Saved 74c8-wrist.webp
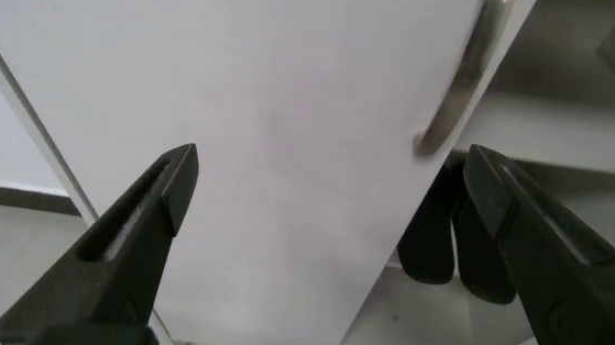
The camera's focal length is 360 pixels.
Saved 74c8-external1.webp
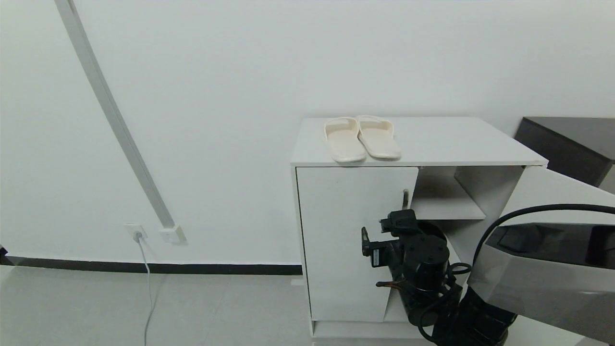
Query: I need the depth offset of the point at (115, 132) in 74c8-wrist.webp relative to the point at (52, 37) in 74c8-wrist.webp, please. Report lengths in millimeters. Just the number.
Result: 56
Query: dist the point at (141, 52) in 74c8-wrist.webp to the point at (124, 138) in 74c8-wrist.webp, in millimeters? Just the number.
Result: 86
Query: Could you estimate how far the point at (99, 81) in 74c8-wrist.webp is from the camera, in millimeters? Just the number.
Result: 254
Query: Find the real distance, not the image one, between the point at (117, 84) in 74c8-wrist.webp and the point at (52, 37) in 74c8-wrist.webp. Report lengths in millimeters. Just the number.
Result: 46
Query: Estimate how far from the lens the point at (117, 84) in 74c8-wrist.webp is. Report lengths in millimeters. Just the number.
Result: 255
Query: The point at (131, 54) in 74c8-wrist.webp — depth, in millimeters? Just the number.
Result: 236
